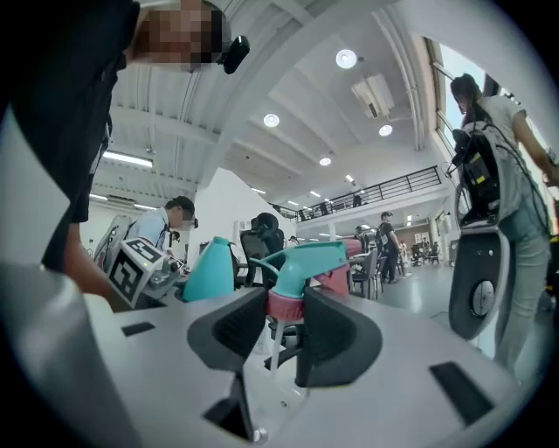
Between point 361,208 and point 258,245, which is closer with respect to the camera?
point 258,245

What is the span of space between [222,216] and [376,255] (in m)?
3.65

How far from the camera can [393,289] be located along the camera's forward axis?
2.05 metres

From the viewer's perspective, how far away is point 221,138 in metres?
1.61

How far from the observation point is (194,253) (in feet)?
8.33

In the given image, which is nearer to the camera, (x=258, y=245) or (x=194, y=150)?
(x=258, y=245)

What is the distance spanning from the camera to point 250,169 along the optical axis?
7.08m

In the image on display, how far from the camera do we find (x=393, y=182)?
4.44 meters

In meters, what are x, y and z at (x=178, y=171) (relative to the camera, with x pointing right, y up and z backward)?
(-2.542, 1.239, -2.560)

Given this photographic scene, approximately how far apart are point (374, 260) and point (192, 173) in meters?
4.01

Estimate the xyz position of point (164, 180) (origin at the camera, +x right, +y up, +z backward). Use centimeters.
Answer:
(-311.1, 111.1, -264.8)

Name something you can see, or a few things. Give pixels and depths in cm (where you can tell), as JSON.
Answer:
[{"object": "pink collar", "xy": [286, 305]}, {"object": "bottle", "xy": [209, 270], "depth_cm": 17.6}]

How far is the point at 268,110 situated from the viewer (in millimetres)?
4000

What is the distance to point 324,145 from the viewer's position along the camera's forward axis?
5.63 metres

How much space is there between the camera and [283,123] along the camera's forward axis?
15.153 ft

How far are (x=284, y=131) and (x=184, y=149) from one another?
439.3cm

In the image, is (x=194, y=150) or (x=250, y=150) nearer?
(x=194, y=150)

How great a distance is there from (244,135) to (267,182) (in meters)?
3.40
